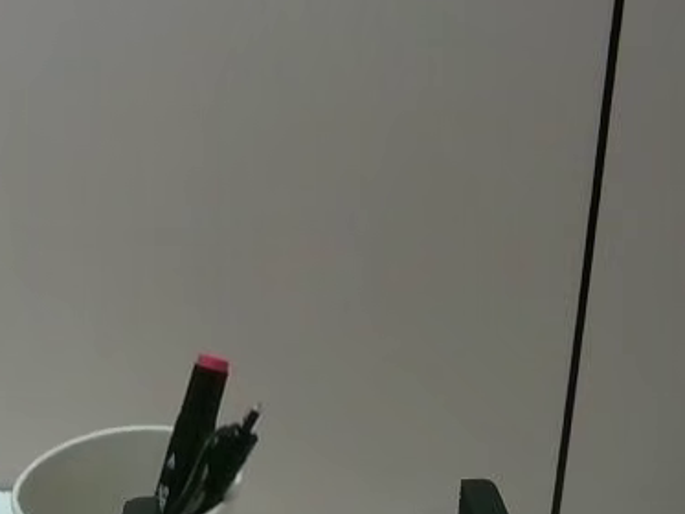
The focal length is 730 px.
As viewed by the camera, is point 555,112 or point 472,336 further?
point 472,336

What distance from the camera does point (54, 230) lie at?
16.10 inches

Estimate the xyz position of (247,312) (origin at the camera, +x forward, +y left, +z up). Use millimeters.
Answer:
(401, 54, -32)

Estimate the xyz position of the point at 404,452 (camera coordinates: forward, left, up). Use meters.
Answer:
(0.408, -0.035, -0.111)

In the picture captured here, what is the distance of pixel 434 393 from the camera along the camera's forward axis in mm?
394

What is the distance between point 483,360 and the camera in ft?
1.256

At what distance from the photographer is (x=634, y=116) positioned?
0.335 metres

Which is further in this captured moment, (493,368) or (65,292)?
(65,292)

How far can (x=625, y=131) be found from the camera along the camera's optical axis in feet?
1.106

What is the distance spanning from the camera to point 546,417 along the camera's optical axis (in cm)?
38.5

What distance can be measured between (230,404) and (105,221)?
129 mm

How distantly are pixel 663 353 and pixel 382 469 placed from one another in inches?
6.38

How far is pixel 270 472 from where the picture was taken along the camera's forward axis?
42.9cm

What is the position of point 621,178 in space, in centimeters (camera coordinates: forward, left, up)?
(34.4, -12.8, 3.6)

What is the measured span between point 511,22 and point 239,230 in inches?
6.59

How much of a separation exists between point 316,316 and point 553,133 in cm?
15.1

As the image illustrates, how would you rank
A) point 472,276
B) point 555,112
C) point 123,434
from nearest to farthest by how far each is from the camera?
1. point 123,434
2. point 555,112
3. point 472,276

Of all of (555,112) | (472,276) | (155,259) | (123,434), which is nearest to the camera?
(123,434)

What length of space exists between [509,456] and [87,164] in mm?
282

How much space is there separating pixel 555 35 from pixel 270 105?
136mm

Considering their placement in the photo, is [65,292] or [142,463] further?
[65,292]

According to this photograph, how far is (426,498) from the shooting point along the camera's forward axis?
0.414 metres

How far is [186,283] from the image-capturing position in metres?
0.403
